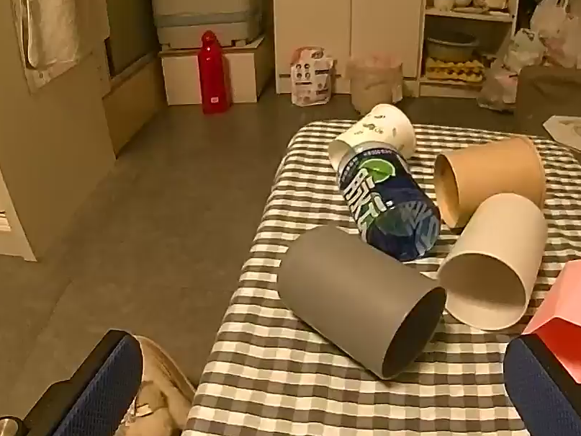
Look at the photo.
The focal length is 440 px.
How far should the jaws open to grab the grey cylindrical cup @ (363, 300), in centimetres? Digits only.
6.5
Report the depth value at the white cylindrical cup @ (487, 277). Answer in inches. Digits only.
13.2
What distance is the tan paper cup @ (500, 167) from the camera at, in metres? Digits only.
0.377
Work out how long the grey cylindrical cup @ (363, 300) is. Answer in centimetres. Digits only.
11.8
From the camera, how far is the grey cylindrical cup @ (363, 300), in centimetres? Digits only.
25.8
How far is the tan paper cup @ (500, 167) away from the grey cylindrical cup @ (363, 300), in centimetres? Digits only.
20.2
